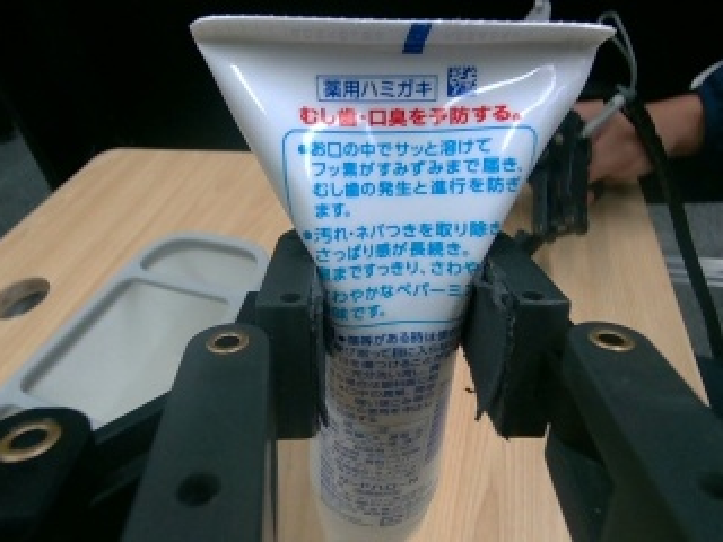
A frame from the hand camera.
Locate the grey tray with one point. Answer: (120, 339)
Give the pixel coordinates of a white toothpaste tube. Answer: (403, 190)
